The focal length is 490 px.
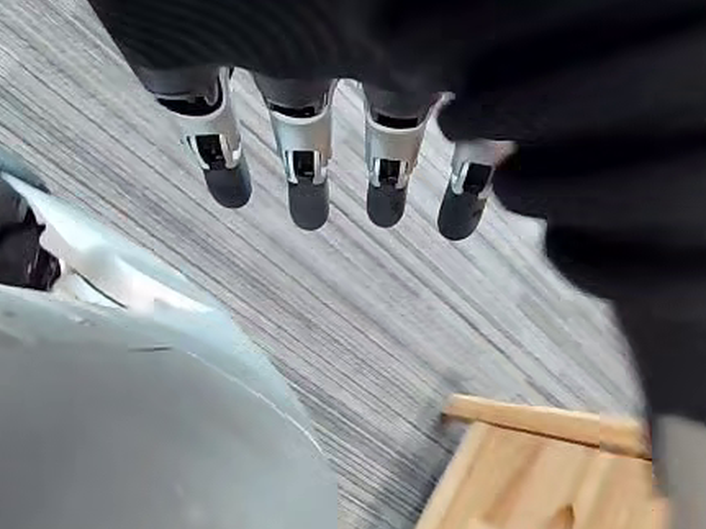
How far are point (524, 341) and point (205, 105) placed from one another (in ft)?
1.92

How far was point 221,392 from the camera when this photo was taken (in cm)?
13.3

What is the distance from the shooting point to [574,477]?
1.377 ft

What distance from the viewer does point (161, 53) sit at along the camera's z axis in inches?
3.31

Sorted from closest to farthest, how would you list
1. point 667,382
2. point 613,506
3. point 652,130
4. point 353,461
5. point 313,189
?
point 652,130 → point 667,382 → point 313,189 → point 613,506 → point 353,461

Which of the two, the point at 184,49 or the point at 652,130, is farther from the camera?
the point at 184,49

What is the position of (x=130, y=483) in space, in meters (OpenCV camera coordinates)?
(-0.044, 0.043, 0.101)

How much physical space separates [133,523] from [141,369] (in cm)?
3.7

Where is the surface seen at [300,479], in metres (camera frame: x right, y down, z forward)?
(-0.014, 0.057, 0.130)

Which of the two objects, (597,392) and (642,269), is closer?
(642,269)

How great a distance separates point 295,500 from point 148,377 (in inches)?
1.86

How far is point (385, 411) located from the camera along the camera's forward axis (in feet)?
1.79

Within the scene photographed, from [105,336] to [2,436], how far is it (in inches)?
1.43

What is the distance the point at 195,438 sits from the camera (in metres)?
0.12

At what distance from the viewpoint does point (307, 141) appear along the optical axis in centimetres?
15.8

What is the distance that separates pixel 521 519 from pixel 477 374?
0.608ft

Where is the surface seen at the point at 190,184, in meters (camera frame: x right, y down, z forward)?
(-0.158, -0.078, 0.514)

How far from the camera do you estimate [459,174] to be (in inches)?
6.27

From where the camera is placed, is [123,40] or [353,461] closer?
[123,40]

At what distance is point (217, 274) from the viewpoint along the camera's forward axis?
51.5cm

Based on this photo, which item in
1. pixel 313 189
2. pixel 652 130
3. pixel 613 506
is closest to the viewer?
pixel 652 130

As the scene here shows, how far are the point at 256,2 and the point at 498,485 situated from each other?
0.53 meters

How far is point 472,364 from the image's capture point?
0.59 m
